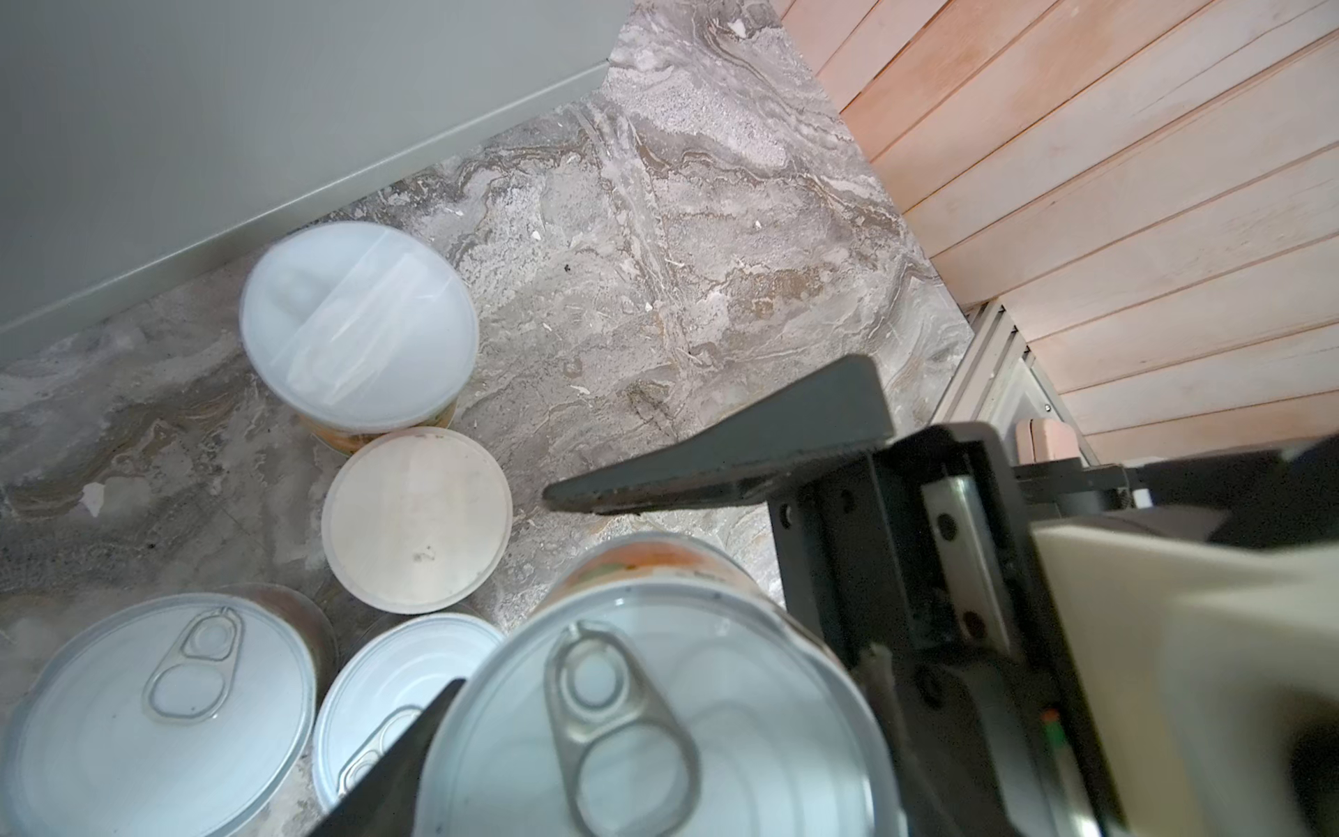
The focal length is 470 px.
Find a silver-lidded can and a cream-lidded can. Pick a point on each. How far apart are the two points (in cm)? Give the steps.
Silver-lidded can: pixel (160, 717), depth ~ 14.9 cm
Cream-lidded can: pixel (418, 519), depth ~ 17.9 cm
Offset in the image plane ~ 8.6 cm
Depth offset = 17.9 - 14.9 = 3.0 cm
Total distance = sqrt(offset in the image plane**2 + depth offset**2) = sqrt(8.6**2 + 3.0**2) = 9.1 cm
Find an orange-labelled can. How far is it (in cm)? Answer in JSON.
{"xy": [637, 726], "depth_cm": 7.6}
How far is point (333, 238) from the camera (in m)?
0.172
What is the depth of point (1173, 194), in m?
0.442
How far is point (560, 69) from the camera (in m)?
0.302
